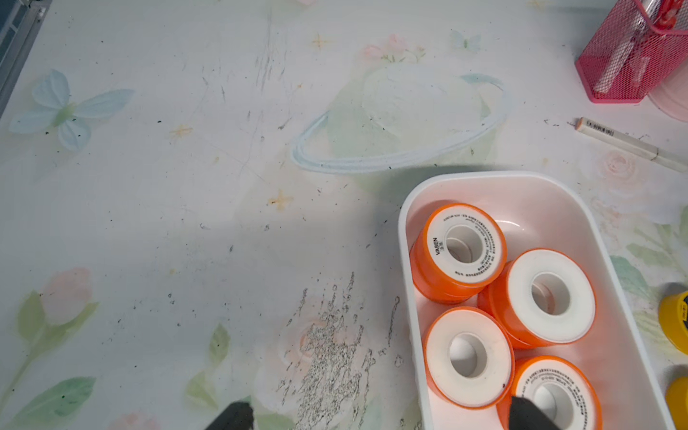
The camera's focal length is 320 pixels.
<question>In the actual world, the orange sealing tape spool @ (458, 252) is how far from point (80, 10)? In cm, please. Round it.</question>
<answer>Roughly 55 cm in a straight line.</answer>
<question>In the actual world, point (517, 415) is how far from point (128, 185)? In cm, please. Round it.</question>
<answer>Roughly 38 cm in a straight line.</answer>
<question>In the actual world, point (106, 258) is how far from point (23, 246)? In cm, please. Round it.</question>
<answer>Roughly 8 cm in a straight line.</answer>
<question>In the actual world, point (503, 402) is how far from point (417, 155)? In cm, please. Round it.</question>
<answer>Roughly 23 cm in a straight line.</answer>
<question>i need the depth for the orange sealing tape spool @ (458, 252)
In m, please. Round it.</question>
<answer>I'd say 0.27 m.</answer>
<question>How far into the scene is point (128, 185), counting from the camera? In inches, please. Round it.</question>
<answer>It's 14 in away.</answer>
